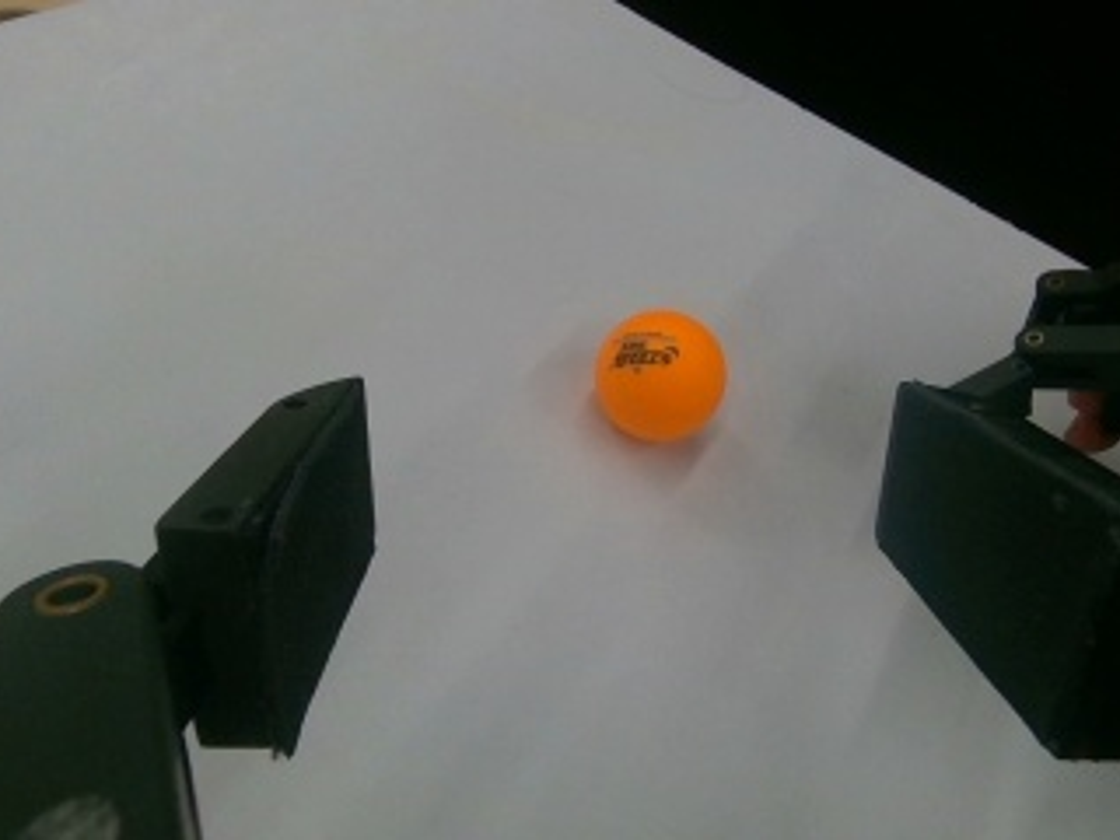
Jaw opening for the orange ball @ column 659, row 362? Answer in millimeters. About 37 millimeters across.
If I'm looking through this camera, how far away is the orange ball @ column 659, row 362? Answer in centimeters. 21.7 centimeters, roughly.
